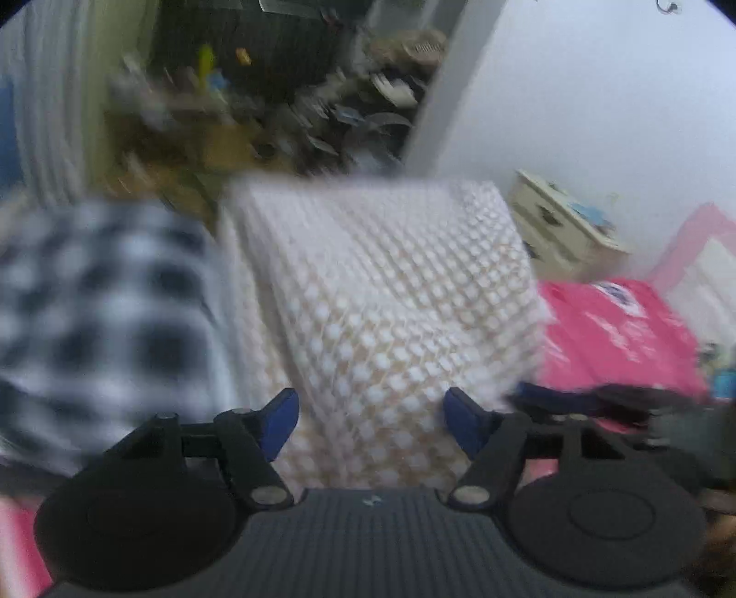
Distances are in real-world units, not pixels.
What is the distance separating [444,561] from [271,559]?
0.028m

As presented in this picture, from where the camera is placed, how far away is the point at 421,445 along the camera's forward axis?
0.121m

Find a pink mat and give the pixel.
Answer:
(616,330)

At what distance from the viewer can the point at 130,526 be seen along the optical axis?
1.68 inches

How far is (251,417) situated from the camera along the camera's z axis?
0.101 m

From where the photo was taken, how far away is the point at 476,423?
10.5 centimetres

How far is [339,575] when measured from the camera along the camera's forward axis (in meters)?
0.042

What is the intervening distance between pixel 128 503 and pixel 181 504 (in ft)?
0.041

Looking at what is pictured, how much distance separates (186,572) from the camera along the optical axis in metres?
0.037

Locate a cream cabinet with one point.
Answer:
(561, 225)

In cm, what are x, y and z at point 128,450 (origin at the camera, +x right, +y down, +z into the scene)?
(-6.3, 3.4, 6.7)

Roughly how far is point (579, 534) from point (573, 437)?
0.126 feet

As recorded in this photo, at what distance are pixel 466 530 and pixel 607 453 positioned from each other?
0.163ft

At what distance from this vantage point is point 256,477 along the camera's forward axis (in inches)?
2.64

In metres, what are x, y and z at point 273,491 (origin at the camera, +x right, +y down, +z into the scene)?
(-0.020, 0.036, 0.063)

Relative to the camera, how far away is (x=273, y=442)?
4.10 inches
